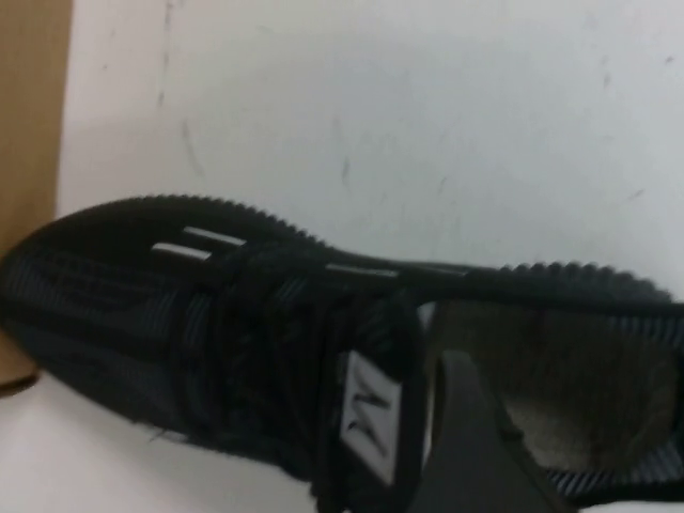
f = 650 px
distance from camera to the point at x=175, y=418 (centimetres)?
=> 21.7cm
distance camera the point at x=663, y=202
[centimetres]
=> 25.3cm
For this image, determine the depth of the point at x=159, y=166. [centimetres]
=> 28.5cm
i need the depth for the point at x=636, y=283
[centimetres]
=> 25.0cm
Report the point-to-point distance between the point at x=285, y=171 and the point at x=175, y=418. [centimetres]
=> 11.4cm
